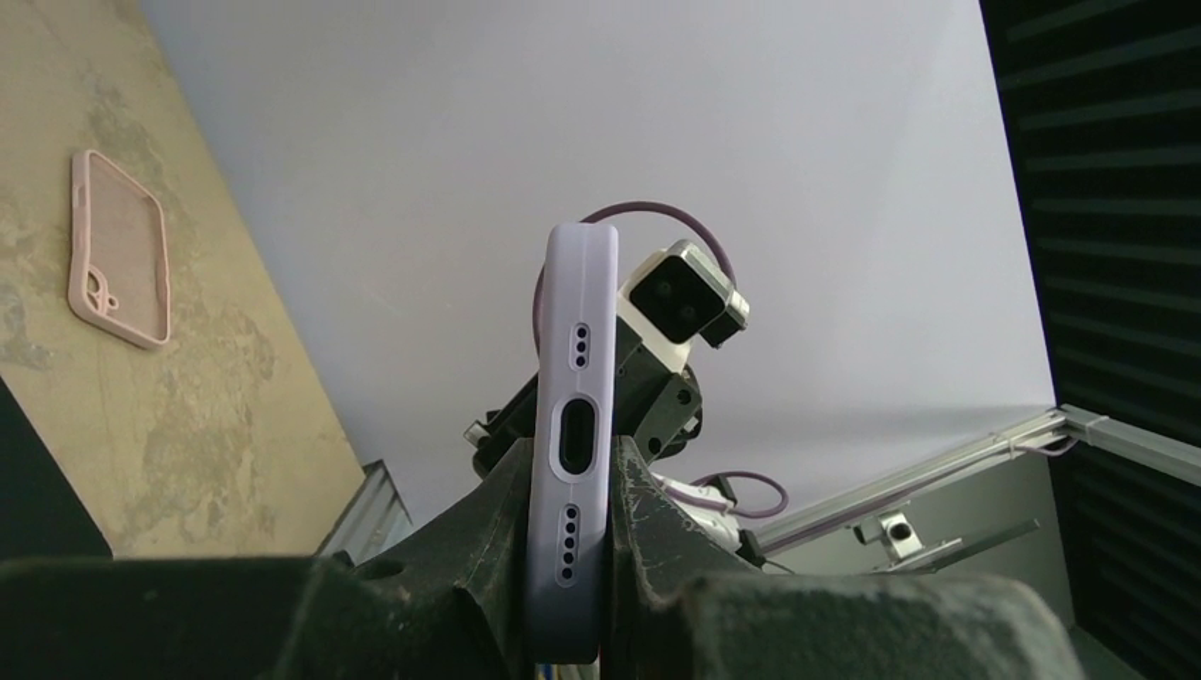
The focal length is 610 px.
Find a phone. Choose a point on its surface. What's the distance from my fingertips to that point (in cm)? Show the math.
Where the fingertips would meet: at (577, 449), depth ~ 14.8 cm
Phone: at (577, 319), depth ~ 9.6 cm
Forward = object depth - fingertip depth = 9.6 - 14.8 = -5.2 cm
Right of the fingertips ~ 0.3 cm
Down from the fingertips ~ -2.9 cm
Straight-line distance = sqrt(forward**2 + right**2 + down**2) = sqrt((-5.2)**2 + 0.3**2 + (-2.9)**2) = 6.0 cm
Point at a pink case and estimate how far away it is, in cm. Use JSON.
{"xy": [118, 289], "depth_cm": 44.0}
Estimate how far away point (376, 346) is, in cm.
75.7
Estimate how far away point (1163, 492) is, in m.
2.336
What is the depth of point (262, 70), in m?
0.682
